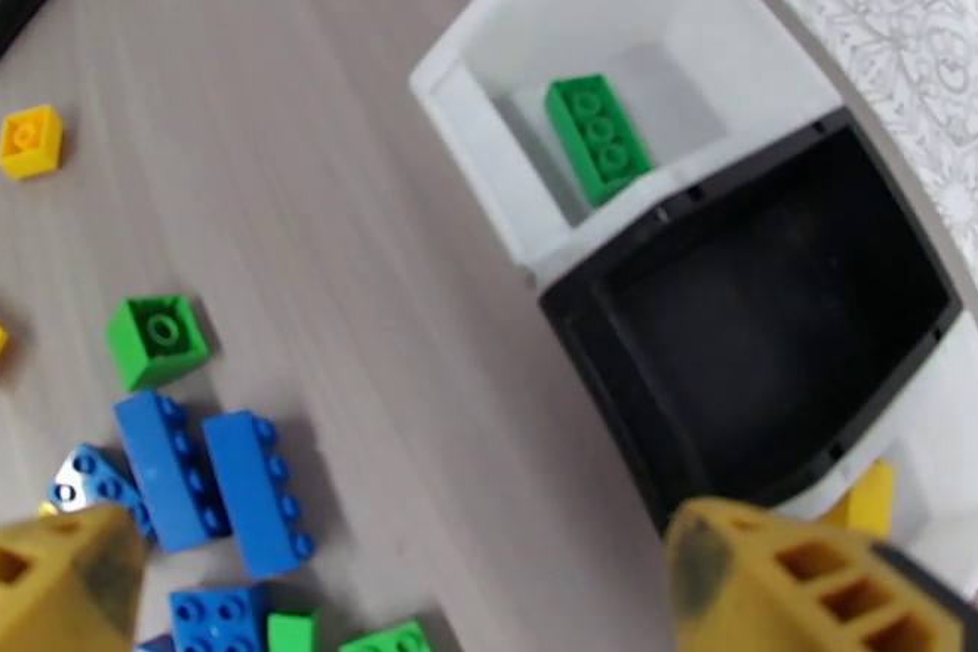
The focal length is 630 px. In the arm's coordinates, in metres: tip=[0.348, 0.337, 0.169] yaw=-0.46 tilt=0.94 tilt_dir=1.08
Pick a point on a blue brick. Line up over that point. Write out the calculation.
Blue brick: at (251, 476)
Going straight down, the gripper lands at: (406, 538)
Gap right in the picture ≈ -0.058 m
Gap up in the picture ≈ 0.023 m
Picture right, in the arm's axes = (cos(yaw), sin(yaw)) = (cos(-0.46), sin(-0.46)) = (0.896, -0.444)
Picture up, in the arm's axes = (-sin(yaw), cos(yaw)) = (0.444, 0.896)
Move = gap right × picture right + gap up × picture up = -0.058 × (0.896, -0.444) + 0.023 × (0.444, 0.896) = (-0.042, 0.046) m
Goal = tip + move = (0.348, 0.337) + (-0.042, 0.046) = (0.306, 0.383) m
Distance to move = √((-0.042)² + 0.046²) = 0.062 m
Lined up to begin with (within 0.02 m)? 0.062 ≥ 0.02, so no
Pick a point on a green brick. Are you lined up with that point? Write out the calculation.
Green brick: at (596, 135)
Going straight down, the gripper lands at: (406, 538)
Gap right in the picture ≈ 0.096 m
Gap up in the picture ≈ 0.185 m
Picture right, in the arm's axes = (cos(yaw), sin(yaw)) = (cos(-0.46), sin(-0.46)) = (0.896, -0.444)
Picture up, in the arm's axes = (-sin(yaw), cos(yaw)) = (0.444, 0.896)
Move = gap right × picture right + gap up × picture up = 0.096 × (0.896, -0.444) + 0.185 × (0.444, 0.896) = (0.168, 0.123) m
Goal = tip + move = (0.348, 0.337) + (0.168, 0.123) = (0.516, 0.460) m
Distance to move = √(0.168² + 0.123²) = 0.208 m
Lined up (within 0.02 m)? 0.208 ≥ 0.02, so no
